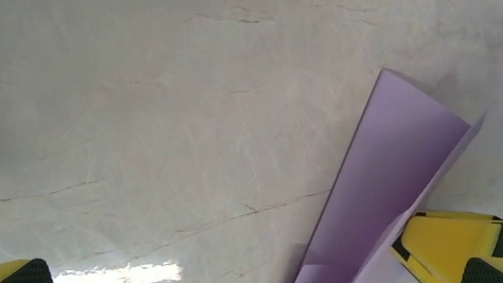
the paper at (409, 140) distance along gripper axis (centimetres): 14.2
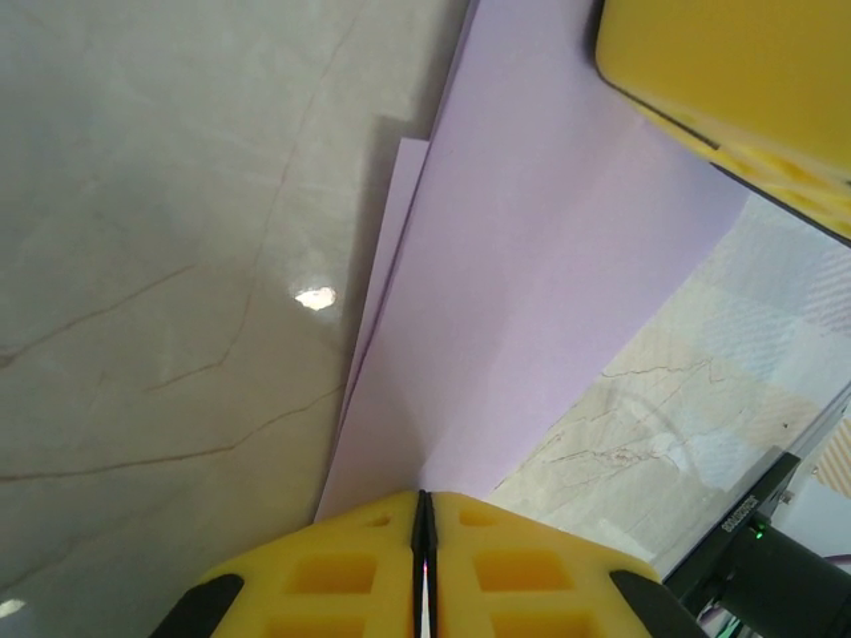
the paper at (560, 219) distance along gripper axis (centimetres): 1.8
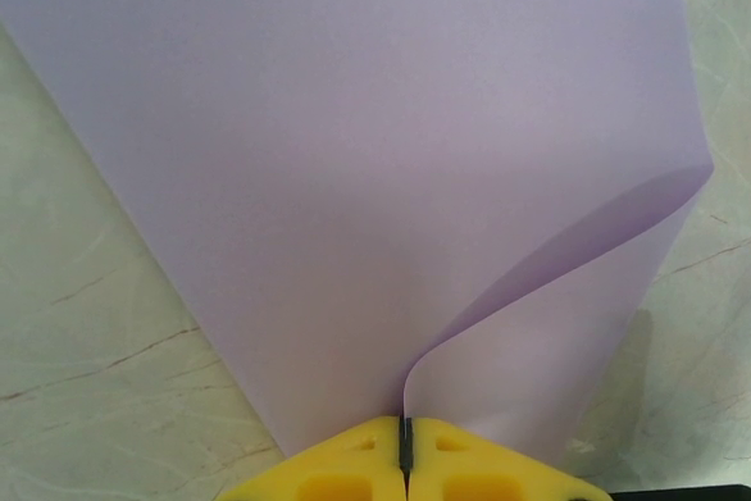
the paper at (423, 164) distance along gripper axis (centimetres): 1.1
